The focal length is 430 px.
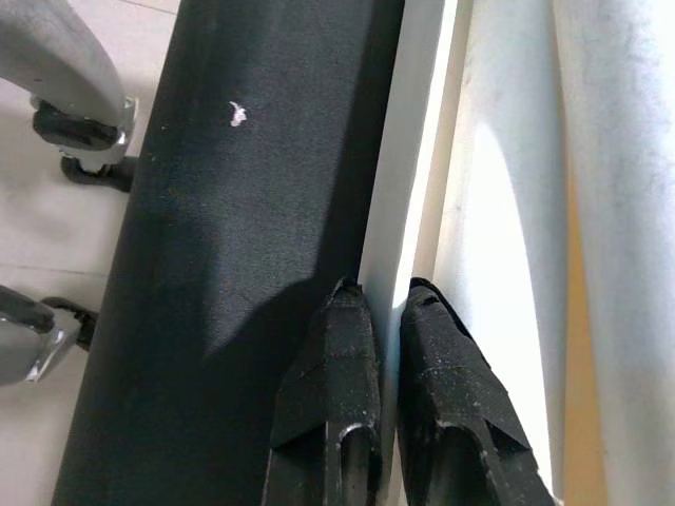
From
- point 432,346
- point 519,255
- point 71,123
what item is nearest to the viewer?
point 432,346

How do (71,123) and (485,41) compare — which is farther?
(71,123)

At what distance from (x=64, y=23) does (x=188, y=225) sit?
0.30 meters

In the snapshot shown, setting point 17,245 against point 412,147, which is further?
point 17,245

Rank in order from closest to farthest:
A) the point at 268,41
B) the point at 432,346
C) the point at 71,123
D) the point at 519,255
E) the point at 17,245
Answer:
the point at 432,346 → the point at 519,255 → the point at 268,41 → the point at 71,123 → the point at 17,245

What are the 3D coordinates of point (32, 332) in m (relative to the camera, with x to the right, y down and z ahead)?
(-0.305, 0.083, 0.429)

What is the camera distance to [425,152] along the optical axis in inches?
3.39

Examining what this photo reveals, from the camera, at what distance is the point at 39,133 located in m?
0.43

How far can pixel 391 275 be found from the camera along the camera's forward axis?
0.09m

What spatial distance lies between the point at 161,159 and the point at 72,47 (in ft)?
0.94

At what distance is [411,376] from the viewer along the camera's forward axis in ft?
0.24

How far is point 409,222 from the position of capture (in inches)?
3.34

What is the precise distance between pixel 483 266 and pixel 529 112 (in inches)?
1.78

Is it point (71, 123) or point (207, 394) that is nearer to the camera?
point (207, 394)

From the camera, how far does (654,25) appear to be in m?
0.10

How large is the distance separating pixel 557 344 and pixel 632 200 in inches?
1.37

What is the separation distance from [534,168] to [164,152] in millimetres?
109

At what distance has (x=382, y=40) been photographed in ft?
0.51

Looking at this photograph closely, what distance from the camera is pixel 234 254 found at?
0.411 ft

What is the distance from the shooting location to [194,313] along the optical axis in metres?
0.12

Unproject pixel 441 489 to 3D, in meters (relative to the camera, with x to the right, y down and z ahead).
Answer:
(0.015, 0.035, 0.063)

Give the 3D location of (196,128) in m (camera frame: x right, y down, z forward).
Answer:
(-0.044, -0.038, 0.134)

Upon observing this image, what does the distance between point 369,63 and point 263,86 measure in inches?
1.54
